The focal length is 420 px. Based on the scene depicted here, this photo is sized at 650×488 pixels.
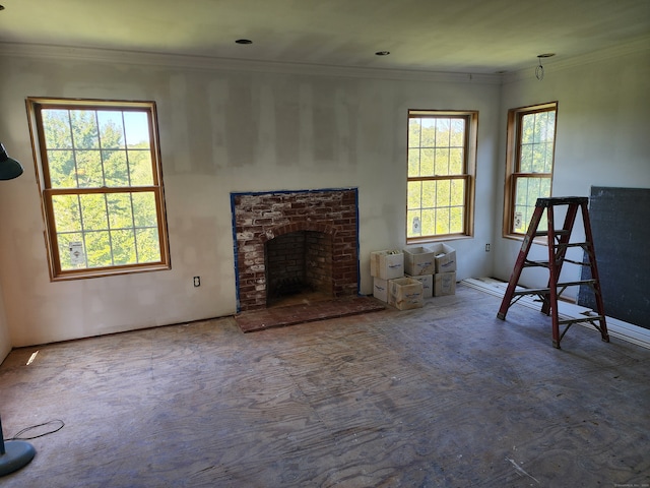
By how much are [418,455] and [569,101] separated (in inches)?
175

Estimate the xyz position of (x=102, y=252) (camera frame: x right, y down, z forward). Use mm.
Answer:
(-2376, 92, 4504)

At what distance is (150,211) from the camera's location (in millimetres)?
4613

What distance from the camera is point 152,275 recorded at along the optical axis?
4605 millimetres

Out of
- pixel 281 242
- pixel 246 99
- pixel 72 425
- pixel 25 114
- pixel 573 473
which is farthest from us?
pixel 281 242

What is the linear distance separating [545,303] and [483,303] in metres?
0.73

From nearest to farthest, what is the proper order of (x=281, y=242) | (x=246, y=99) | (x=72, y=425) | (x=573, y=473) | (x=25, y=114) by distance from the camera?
(x=573, y=473), (x=72, y=425), (x=25, y=114), (x=246, y=99), (x=281, y=242)

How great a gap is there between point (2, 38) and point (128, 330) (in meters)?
2.95

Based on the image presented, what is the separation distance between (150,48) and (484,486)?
14.6 feet

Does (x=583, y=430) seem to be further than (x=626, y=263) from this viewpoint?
No

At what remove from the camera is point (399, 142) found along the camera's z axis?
5.53 m

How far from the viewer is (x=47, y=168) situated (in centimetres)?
420

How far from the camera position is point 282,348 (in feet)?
13.5

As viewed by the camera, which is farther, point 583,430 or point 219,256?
point 219,256

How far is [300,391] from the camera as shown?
3314 mm

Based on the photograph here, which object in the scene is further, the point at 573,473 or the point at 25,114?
the point at 25,114

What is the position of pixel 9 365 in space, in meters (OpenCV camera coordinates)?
(-2.88, 1.11, 3.86)

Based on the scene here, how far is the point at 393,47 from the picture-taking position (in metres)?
4.22

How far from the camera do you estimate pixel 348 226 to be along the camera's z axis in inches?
214

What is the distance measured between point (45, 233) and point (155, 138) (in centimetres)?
143

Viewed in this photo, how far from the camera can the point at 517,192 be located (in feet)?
19.6

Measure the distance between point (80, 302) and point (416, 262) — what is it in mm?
3883

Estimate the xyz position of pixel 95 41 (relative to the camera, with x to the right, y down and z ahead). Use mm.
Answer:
(-2066, -1828, 3812)
